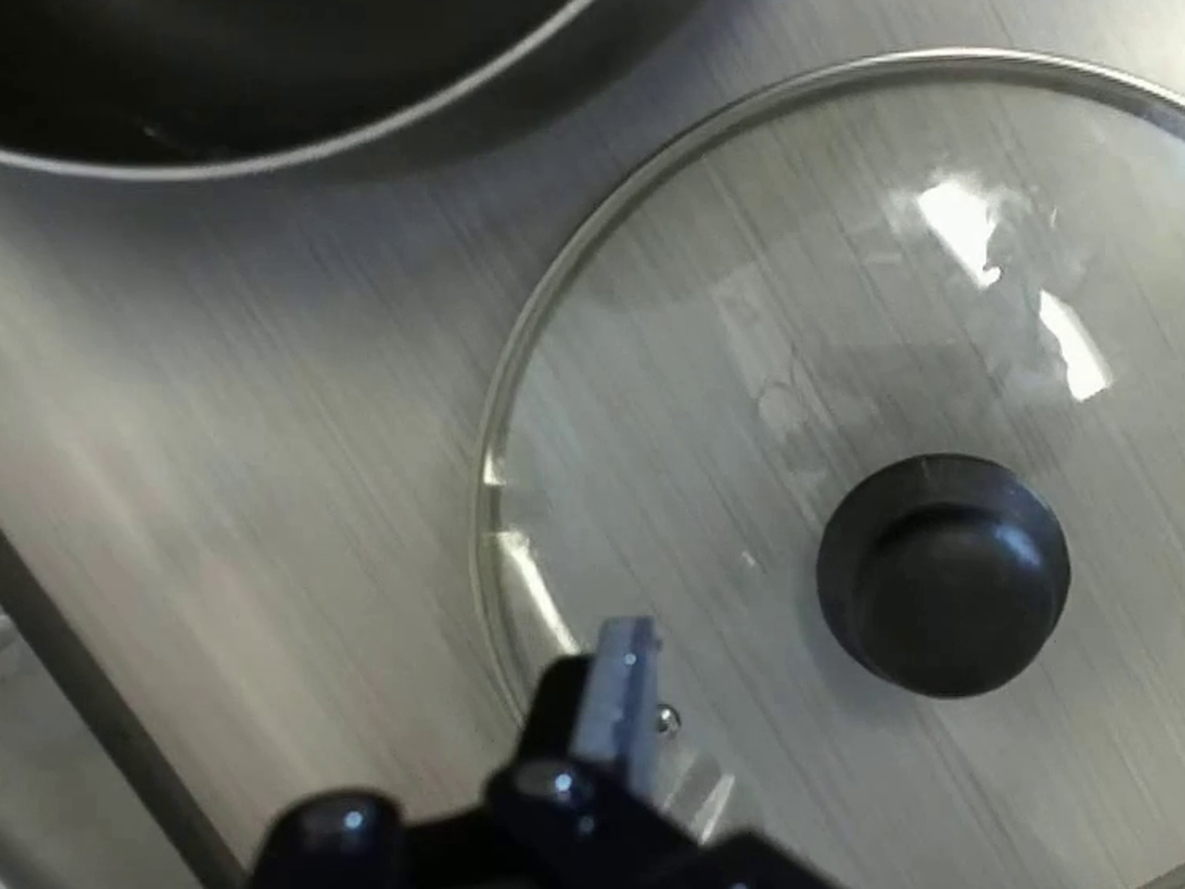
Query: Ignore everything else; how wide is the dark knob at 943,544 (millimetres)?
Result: Probably around 59 millimetres.
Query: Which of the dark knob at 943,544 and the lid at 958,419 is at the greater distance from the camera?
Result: I think the lid.
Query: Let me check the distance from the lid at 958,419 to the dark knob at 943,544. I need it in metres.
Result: I get 0.066 metres.
